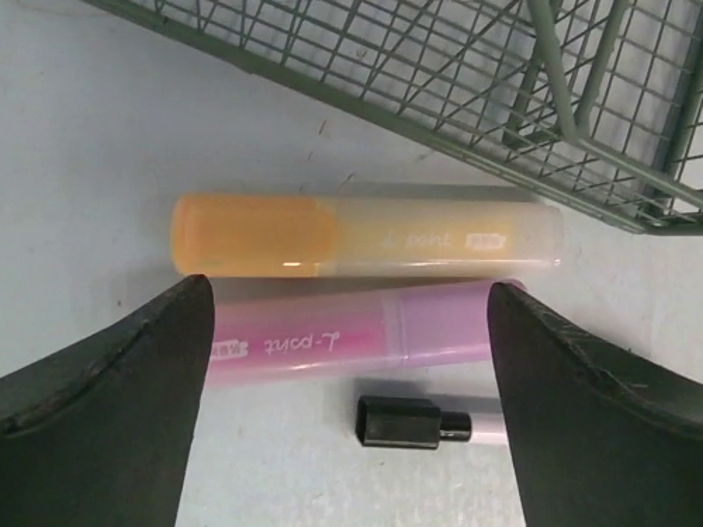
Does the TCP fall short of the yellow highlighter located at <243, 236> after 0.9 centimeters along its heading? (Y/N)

Y

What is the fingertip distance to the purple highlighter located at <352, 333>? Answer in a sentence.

From the end effector fingertips to the purple highlighter located at <352, 333> it is 2.5 centimeters.

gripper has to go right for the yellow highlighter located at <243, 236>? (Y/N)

N

